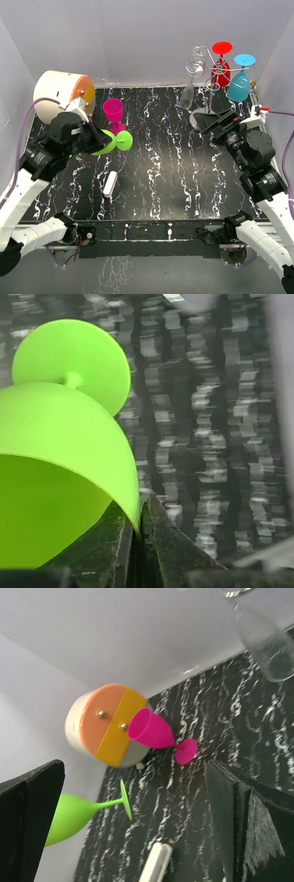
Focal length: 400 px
<question>Need depth of the spot at (223,344) from the camera.</question>
<answer>25.9 in.</answer>
<question>What's the camera depth reading for the spot at (223,511)?</question>
<answer>24.8 in.</answer>
<question>What's the distance from my viewpoint to the spot at (33,510)?</question>
<answer>6.5 in.</answer>
<question>Looking at this photo, what's the depth of the spot at (206,405)?</question>
<answer>24.6 in.</answer>
<question>What's the extra depth of the spot at (147,417) beyond the spot at (3,306)?</question>
<answer>4.5 in.</answer>
<question>Estimate, in the real 3D scene, the distance from the spot at (223,511) to the spot at (208,383).</question>
<answer>7.9 in.</answer>
